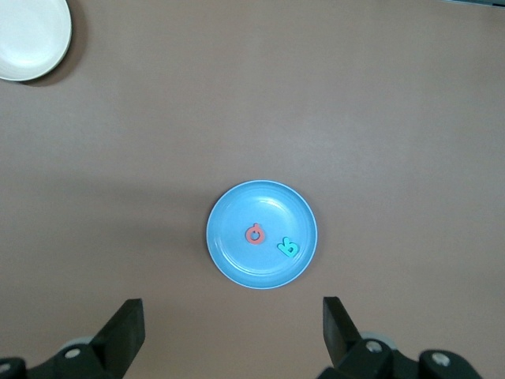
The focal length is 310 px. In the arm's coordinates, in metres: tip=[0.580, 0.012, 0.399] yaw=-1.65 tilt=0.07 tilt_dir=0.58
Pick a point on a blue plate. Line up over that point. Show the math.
Blue plate: at (262, 228)
Going straight down, the gripper lands at: (256, 211)
Gap right in the image ≈ 0.011 m
Gap up in the image ≈ -0.032 m
Image right, in the arm's axes = (cos(yaw), sin(yaw)) = (cos(-1.65), sin(-1.65)) = (-0.079, -0.997)
Image up, in the arm's axes = (-sin(yaw), cos(yaw)) = (0.997, -0.079)
Move = gap right × image right + gap up × image up = 0.011 × (-0.079, -0.997) + (-0.032) × (0.997, -0.079) = (-0.033, -0.008) m
Goal = tip + move = (0.580, 0.012) + (-0.033, -0.008) = (0.547, 0.004) m
Distance to move = √((-0.033)² + (-0.008)²) = 0.034 m
Lined up before the move (within 0.02 m)? 0.034 ≥ 0.02, so no
